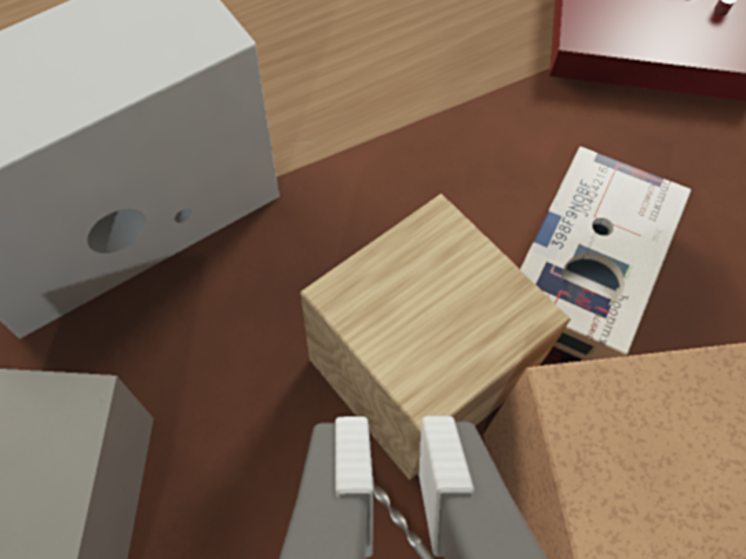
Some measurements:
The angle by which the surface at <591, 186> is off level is 0°.
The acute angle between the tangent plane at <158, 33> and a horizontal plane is 0°.
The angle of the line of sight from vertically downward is 28°.
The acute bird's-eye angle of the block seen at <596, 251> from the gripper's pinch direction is 61°.
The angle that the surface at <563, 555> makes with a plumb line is 0°.
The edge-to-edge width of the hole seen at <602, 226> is 0.3 inches.
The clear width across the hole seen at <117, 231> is 0.9 inches.
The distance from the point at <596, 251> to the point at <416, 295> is 3.3 inches.
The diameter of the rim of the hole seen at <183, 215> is 0.3 inches.
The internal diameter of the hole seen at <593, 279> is 0.9 inches.
